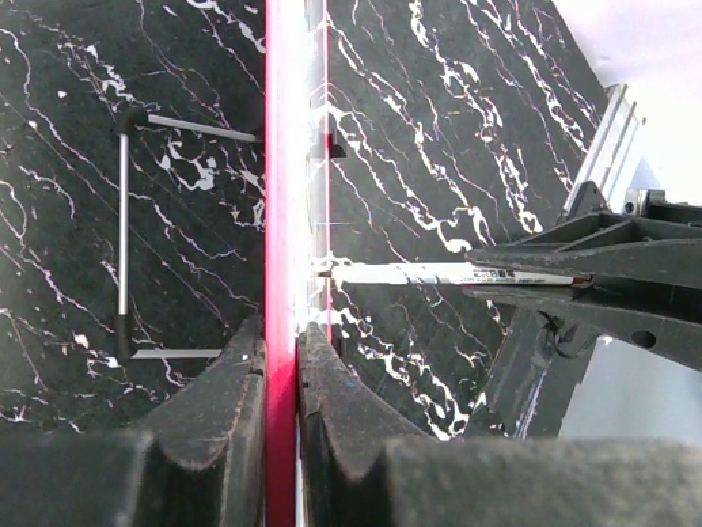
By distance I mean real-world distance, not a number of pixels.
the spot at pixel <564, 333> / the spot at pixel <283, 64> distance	57.4 cm
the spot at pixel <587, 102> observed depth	75.5 cm
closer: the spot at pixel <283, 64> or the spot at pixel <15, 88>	the spot at pixel <283, 64>
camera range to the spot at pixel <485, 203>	59.0 cm
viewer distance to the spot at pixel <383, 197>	49.6 cm
